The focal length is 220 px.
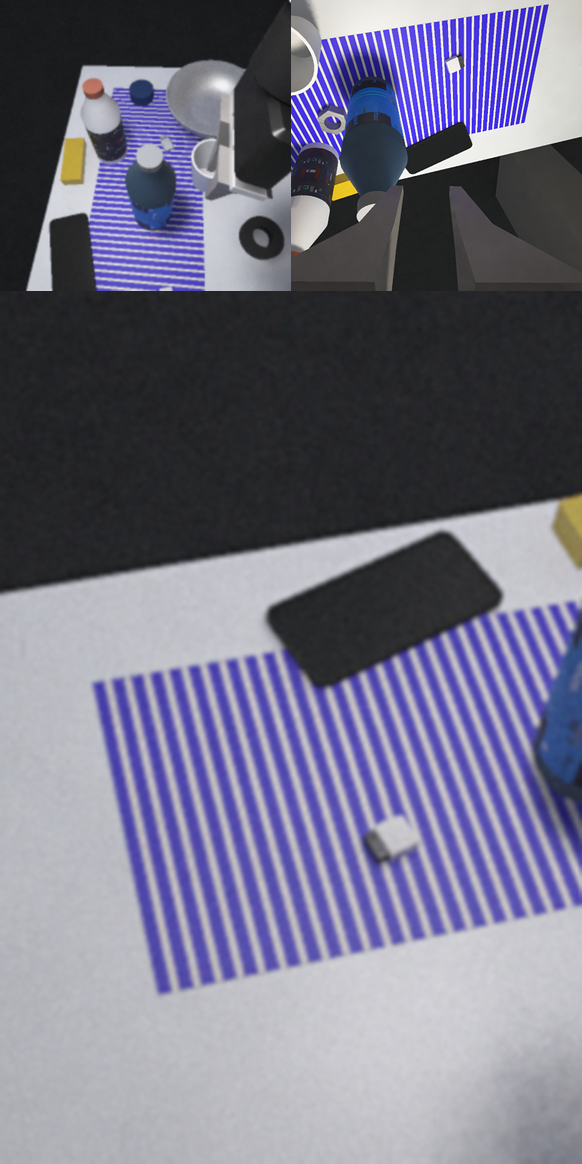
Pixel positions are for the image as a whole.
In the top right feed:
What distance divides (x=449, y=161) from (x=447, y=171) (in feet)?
3.41

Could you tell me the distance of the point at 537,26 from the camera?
0.34 metres

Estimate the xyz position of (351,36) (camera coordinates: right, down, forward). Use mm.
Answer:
(-113, -145, 289)

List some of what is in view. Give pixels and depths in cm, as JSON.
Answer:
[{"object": "plug", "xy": [454, 64], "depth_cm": 33.4}, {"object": "nut", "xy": [329, 125], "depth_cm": 34.7}, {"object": "phone", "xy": [438, 148], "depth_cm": 43.1}, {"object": "bottle", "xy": [373, 142], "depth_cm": 20.5}]

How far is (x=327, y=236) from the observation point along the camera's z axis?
1.64 m

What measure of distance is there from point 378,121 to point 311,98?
0.545 ft

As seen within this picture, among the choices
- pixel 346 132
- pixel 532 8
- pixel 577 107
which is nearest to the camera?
pixel 346 132

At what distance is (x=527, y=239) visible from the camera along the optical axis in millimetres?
1394

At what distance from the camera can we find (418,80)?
34.7cm

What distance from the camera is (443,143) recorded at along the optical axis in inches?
16.85

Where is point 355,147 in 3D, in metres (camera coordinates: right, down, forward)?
(-0.076, 0.002, 0.203)

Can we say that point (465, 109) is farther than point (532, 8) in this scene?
Yes

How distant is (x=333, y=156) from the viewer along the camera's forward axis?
1.222 ft

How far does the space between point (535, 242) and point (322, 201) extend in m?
1.34

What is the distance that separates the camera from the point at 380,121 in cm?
22.9

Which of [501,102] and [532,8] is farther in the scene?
[501,102]

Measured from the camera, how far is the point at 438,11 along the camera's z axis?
296 millimetres

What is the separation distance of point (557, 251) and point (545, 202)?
242 millimetres
